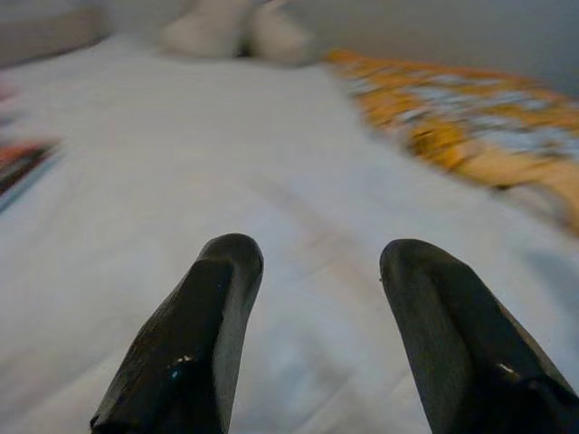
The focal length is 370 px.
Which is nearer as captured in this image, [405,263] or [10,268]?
[405,263]

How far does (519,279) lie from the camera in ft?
1.220

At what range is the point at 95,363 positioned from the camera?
269mm

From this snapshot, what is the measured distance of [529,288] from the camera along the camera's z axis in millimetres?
361

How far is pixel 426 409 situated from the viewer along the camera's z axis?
3.11 inches

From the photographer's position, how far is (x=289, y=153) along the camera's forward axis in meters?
0.572

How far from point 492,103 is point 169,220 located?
2.922 feet

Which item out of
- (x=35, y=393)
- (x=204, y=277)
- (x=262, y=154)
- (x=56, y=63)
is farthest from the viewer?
(x=56, y=63)

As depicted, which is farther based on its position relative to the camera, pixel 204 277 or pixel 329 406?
pixel 329 406

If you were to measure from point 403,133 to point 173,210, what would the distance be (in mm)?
419

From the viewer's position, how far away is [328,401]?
26.3 centimetres

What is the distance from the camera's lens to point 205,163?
513 mm

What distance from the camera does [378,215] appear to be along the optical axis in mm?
447

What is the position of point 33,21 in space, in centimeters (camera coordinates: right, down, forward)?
(-63.2, -47.3, 87.2)

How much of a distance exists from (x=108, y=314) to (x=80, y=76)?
30.40 inches

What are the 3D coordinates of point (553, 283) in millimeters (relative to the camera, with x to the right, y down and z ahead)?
(261, 67, 372)

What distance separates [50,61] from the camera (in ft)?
2.960

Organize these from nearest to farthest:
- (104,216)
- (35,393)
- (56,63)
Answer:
(35,393)
(104,216)
(56,63)

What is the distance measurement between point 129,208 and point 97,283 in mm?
114

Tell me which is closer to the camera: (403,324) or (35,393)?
(403,324)

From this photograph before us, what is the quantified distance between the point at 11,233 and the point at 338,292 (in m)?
0.315

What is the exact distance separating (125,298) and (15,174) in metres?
0.231

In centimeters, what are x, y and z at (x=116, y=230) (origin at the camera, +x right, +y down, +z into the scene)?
(-18.2, 1.2, 36.9)
